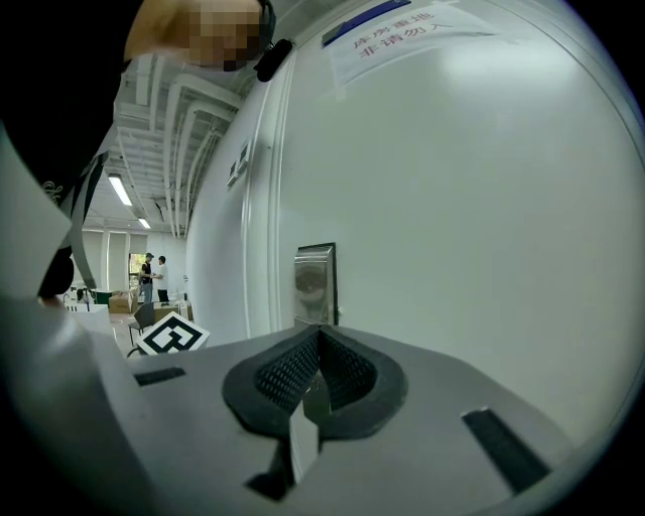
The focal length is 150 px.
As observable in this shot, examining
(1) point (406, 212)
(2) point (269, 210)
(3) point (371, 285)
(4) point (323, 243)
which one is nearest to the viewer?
(1) point (406, 212)

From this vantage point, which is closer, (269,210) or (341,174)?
(341,174)

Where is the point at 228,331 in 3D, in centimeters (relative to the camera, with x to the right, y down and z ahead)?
(-37.7, 30.8, 51.1)

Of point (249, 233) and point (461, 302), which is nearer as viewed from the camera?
point (461, 302)

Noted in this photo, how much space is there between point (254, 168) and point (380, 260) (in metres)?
0.355

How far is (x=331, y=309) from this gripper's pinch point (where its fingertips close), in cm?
8.1

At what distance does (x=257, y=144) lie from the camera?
331mm

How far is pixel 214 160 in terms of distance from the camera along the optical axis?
1.093 meters

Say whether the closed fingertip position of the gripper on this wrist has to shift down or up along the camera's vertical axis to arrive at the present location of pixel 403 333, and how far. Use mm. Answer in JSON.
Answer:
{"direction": "down", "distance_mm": 27}

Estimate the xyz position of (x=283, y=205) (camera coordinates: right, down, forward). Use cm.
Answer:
(-7.4, -9.1, 27.2)

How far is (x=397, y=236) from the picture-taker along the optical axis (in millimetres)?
142

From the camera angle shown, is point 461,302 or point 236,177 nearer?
point 461,302

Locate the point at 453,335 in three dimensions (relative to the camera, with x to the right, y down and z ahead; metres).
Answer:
(0.116, 0.073, 0.102)

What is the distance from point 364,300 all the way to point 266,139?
16.39 inches

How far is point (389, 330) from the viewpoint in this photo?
0.142 m

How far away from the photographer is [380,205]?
0.508ft

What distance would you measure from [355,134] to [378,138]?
39mm

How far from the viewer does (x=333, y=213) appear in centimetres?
19.7

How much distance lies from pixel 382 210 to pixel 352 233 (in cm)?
4.4

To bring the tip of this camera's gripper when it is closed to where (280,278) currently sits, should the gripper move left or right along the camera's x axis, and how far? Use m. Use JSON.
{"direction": "left", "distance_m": 0.070}

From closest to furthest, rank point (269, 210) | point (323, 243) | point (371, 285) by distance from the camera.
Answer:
1. point (371, 285)
2. point (323, 243)
3. point (269, 210)

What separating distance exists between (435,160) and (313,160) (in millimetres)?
176

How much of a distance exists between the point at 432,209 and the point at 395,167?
6.0 centimetres

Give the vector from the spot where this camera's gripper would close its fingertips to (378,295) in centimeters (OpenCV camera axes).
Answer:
(6.5, -0.8, 4.7)

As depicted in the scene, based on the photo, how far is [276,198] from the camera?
286mm

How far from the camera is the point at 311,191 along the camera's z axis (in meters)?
0.225

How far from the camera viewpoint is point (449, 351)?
0.333 feet
